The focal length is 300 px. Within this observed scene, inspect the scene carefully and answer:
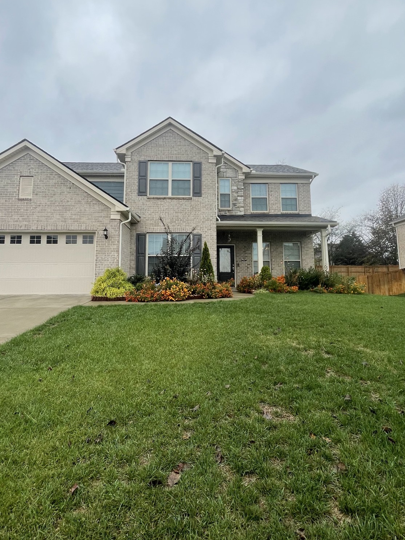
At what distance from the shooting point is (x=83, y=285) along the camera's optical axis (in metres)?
12.2

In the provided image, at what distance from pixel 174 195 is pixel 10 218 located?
22.6ft

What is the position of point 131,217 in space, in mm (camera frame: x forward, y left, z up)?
(13025, 3138, 2381)

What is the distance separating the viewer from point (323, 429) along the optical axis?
9.25 feet

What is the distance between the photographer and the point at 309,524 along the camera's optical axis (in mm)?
1876

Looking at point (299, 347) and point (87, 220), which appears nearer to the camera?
point (299, 347)

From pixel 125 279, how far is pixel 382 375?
9.69 metres

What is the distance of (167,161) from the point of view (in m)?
14.0

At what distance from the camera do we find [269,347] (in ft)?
16.6

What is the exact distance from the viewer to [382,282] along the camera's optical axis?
16470 millimetres

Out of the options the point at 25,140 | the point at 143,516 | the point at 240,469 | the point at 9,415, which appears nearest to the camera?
the point at 143,516

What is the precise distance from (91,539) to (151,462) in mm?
657

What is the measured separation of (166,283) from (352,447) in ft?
29.9

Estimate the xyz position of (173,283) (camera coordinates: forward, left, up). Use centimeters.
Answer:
(1118, 109, -43)

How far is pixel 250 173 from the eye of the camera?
16622 mm

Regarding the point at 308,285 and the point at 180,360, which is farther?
the point at 308,285

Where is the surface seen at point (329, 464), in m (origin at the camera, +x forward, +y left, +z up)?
(2.40, -0.96, -1.45)

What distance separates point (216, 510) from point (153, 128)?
14.6m

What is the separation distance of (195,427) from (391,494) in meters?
1.51

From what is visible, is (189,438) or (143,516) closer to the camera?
(143,516)

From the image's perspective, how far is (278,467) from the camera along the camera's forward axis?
237 cm

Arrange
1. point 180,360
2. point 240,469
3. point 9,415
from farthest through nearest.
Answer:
point 180,360 → point 9,415 → point 240,469

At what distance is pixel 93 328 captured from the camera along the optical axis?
20.4ft
